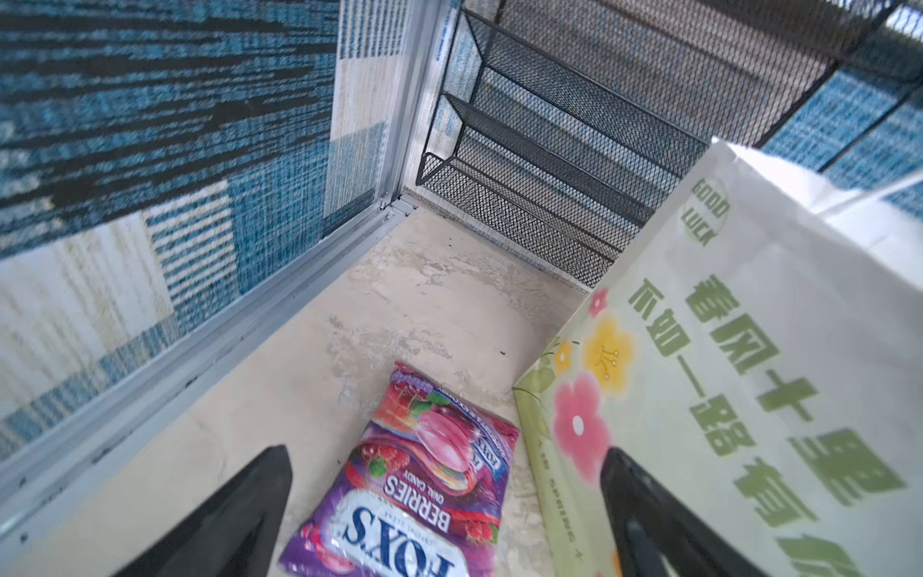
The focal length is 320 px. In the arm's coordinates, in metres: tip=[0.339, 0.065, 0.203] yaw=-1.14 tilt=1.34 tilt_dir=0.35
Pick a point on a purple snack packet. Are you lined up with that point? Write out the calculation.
Purple snack packet: at (424, 475)
Where the gripper would land if it went straight down: below the image
Error right in the image: about 0.039 m
Error up in the image: about 0.056 m
Image right, in the arm's axes = (cos(yaw), sin(yaw)) = (cos(-1.14), sin(-1.14)) = (0.418, -0.909)
Image up, in the arm's axes = (-sin(yaw), cos(yaw)) = (0.909, 0.418)
Move = error right * image right + error up * image up = 0.039 * (0.418, -0.909) + 0.056 * (0.909, 0.418) = (0.067, -0.012) m
Goal = tip + move = (0.339, 0.065) + (0.067, -0.012) = (0.406, 0.053) m
Length of the move = sqrt(0.067^2 + (-0.012)^2) = 0.068 m
Lined up (within 0.02 m)? 0.068 >= 0.02, so no
